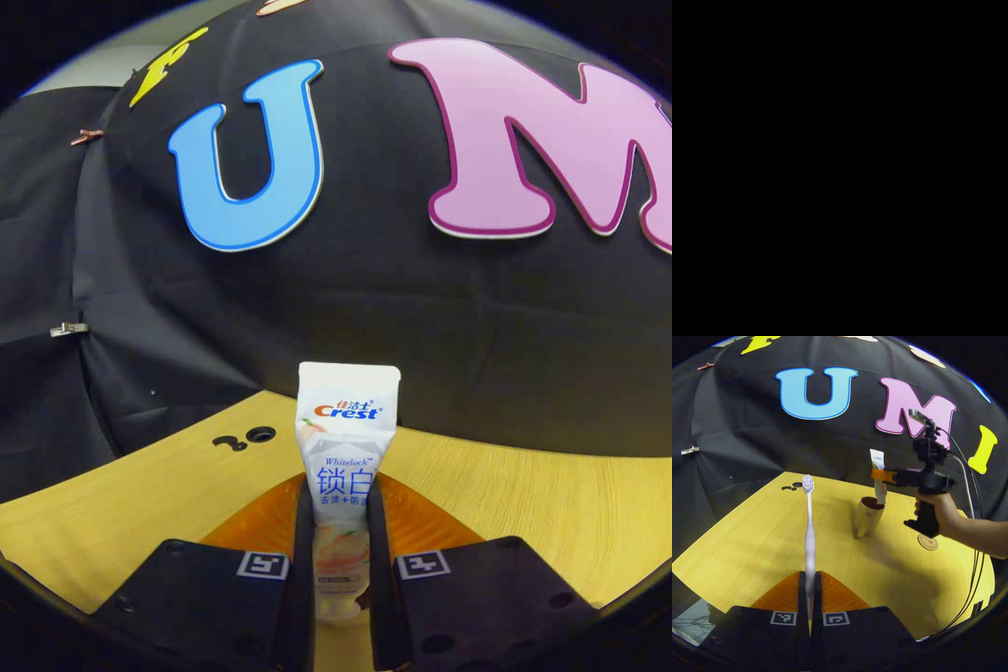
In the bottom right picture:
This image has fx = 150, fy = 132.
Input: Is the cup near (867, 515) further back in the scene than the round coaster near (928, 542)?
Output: no
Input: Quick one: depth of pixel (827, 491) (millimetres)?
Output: 647 millimetres
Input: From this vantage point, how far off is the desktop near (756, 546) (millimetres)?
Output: 322 millimetres
